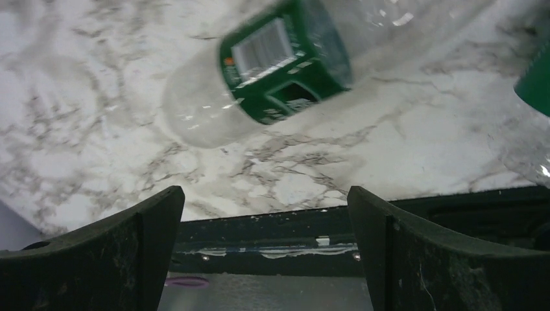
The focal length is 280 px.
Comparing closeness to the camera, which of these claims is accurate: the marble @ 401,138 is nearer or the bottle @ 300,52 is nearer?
the bottle is nearer
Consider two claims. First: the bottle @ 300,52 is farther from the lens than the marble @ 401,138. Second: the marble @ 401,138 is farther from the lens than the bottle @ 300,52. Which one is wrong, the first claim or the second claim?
the first claim
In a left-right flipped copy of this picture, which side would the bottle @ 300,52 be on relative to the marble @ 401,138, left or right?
right
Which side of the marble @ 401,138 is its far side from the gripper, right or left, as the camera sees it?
right
